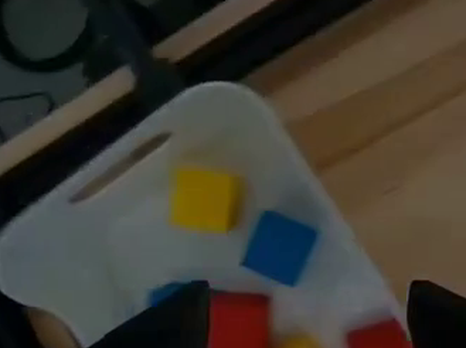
Should the white tray at column 89, row 249 be moved right or left so that it lands in the horizontal middle of the photo?
Answer: Right.
Would the gripper fingertips be able to reach the small red block at column 378, row 344 by moving at most 2.9 inches in a straight line?
Answer: No.
Up or down: where is the white tray at column 89, row 249 in the image relative to the small red block at column 378, row 344?
Answer: Up.
Can you tell me whether moving the gripper 8 inches forward would bring its fingertips beyond the white tray at column 89, row 249?
Answer: Yes.
